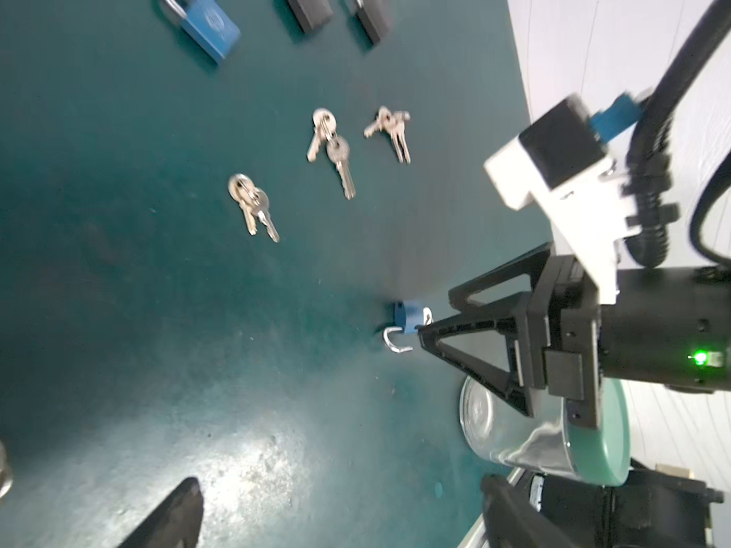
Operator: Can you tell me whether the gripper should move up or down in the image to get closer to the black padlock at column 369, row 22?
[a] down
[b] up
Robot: [b] up
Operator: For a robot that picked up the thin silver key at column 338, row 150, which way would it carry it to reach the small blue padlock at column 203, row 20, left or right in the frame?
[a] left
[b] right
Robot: [a] left
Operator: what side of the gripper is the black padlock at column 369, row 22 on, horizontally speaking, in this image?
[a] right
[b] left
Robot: [a] right
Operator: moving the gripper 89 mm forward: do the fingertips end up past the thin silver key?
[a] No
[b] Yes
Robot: [a] No
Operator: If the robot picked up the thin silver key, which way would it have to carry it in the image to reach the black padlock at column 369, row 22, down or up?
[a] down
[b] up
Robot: [b] up
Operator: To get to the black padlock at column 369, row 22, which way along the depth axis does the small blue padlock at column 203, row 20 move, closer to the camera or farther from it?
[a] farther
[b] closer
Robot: [a] farther
